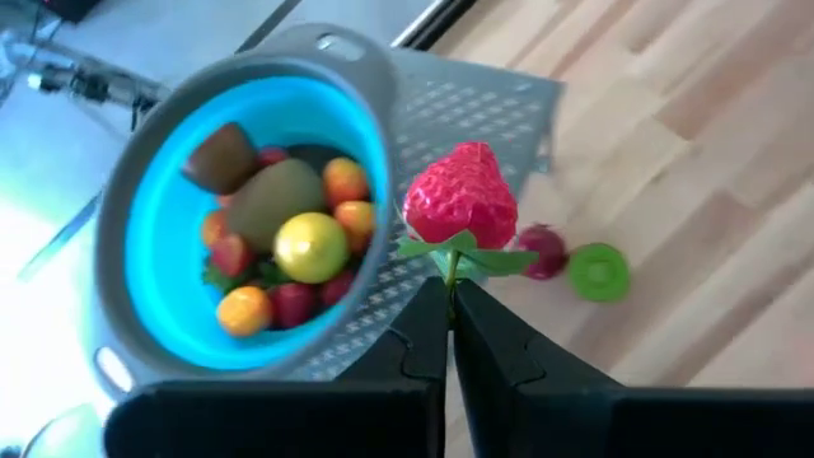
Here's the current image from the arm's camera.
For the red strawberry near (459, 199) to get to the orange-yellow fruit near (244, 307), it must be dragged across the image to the left.
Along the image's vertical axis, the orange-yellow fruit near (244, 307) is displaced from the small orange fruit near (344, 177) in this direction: down.
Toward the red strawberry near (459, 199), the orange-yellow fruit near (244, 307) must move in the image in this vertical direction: up.
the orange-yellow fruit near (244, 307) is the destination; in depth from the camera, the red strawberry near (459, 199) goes farther
